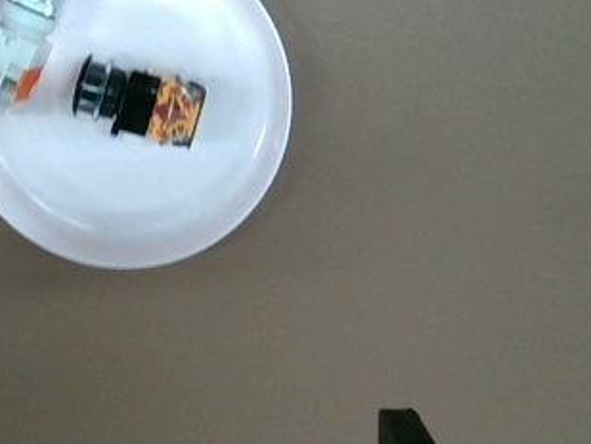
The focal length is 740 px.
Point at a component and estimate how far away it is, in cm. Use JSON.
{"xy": [155, 106], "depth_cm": 38.7}
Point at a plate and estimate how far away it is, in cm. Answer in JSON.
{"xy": [152, 4], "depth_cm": 40.4}
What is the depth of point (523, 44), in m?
0.406
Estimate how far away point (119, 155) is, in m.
0.421
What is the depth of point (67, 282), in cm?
43.7
